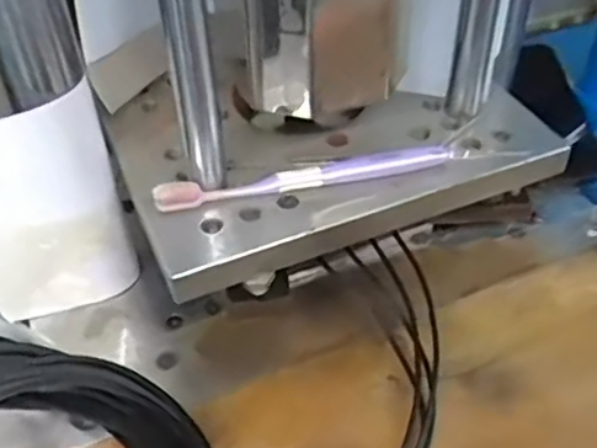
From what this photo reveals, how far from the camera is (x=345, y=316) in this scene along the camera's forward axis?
1.647 feet

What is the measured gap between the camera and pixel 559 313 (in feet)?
1.71

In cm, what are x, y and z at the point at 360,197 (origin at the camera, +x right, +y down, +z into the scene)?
(3.9, -1.7, 44.1)

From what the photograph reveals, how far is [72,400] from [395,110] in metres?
0.30

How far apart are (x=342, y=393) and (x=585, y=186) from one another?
31.9cm

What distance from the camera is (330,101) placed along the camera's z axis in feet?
1.39

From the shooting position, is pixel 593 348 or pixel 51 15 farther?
pixel 593 348

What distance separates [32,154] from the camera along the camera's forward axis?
432 mm

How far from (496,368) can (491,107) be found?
0.600 ft

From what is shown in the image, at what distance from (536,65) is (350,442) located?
435 millimetres

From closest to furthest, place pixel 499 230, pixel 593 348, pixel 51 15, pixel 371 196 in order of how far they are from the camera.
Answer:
1. pixel 51 15
2. pixel 371 196
3. pixel 593 348
4. pixel 499 230

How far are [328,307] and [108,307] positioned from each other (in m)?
0.16

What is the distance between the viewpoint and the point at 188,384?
48.5cm

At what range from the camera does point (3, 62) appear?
0.40m

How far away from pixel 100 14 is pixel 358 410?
30.2cm

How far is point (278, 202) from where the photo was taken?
0.43 metres

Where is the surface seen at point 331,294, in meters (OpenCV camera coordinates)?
(0.024, 0.051, 0.507)

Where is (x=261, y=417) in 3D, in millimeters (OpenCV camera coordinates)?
(-24, 125, 452)

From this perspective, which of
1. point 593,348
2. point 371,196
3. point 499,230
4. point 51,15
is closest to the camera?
point 51,15

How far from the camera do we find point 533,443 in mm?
438

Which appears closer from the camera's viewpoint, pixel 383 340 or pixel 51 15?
pixel 51 15

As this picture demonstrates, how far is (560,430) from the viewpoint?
444 mm

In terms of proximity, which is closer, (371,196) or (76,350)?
(371,196)
